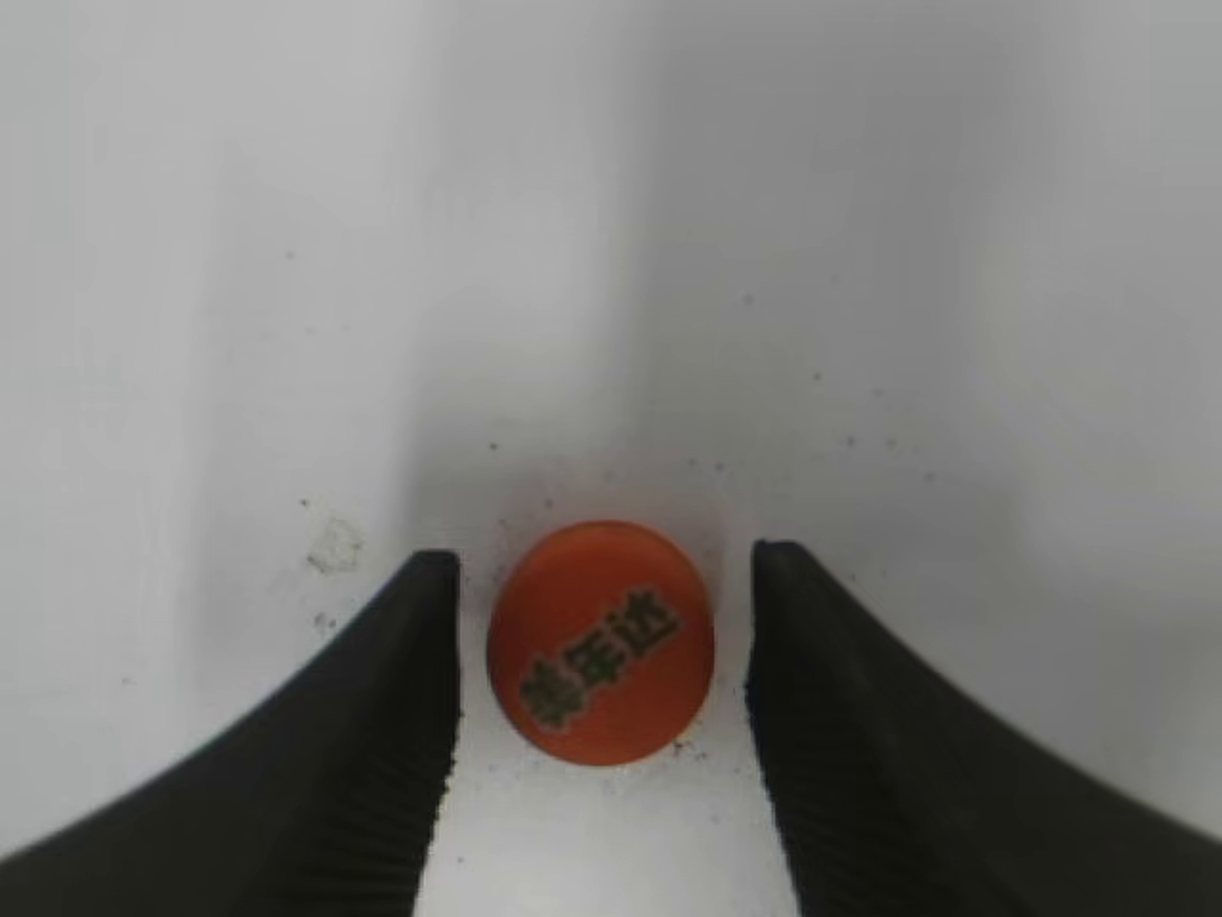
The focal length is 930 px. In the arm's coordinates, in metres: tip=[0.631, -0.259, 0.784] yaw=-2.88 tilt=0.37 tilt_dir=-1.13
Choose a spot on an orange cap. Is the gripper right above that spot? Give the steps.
Orange cap: pixel (602, 640)
Spot straight below the gripper: (606, 620)
Offset right in the picture ≈ 0.000 m
Offset up in the picture ≈ 0.001 m
Picture right, in the arm's axes = (cos(yaw), sin(yaw)) = (cos(-2.88), sin(-2.88)) = (-0.966, -0.259)
Picture up, in the arm's axes = (-sin(yaw), cos(yaw)) = (0.259, -0.966)
Move = offset right * picture right + offset up * picture up = 0.000 * (-0.966, -0.259) + 0.001 * (0.259, -0.966) = (0.000, -0.001) m
Target = tip + move = (0.631, -0.259) + (0.000, -0.001) = (0.631, -0.260) m
Distance to move = sqrt(0.000^2 + (-0.001)^2) = 0.001 m
Lined up (within 0.02 m)? 0.001 < 0.02, so yes
